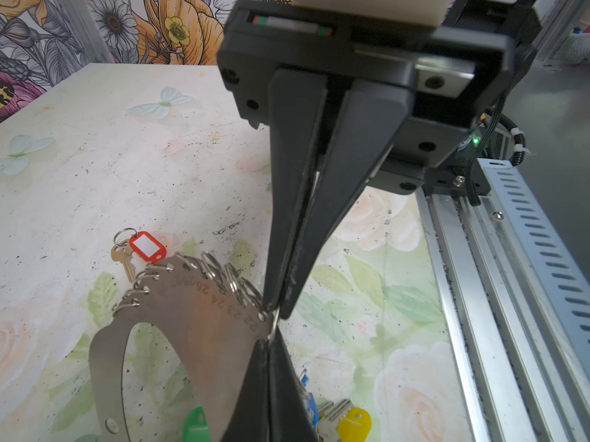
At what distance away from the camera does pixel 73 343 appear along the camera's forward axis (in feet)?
0.656

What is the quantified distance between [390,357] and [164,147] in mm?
379

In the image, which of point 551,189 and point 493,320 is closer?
point 493,320

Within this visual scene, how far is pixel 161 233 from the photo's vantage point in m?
0.270

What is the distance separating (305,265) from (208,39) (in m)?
0.690

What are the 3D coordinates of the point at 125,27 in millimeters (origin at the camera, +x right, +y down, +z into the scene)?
(-430, -460, 572)

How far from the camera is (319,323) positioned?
221mm

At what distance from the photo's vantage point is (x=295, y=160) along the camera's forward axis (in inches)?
3.27

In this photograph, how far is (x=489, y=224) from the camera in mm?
292

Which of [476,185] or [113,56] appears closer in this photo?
[476,185]

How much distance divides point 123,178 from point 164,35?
467 millimetres

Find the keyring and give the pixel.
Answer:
[232, 279]

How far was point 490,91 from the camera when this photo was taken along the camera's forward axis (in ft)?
0.291

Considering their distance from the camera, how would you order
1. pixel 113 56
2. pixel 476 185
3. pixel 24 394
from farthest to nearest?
pixel 113 56 > pixel 476 185 > pixel 24 394

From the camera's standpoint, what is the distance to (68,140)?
372 millimetres

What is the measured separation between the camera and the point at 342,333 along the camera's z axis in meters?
0.217

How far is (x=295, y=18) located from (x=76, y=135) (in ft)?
1.558

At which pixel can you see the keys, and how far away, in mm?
(145, 247), 257 mm

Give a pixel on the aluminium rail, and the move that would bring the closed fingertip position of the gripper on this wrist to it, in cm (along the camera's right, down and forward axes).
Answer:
(461, 306), offset (15.7, 2.3, 14.5)

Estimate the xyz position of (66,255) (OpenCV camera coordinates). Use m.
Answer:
(-0.252, 0.035, 0.250)
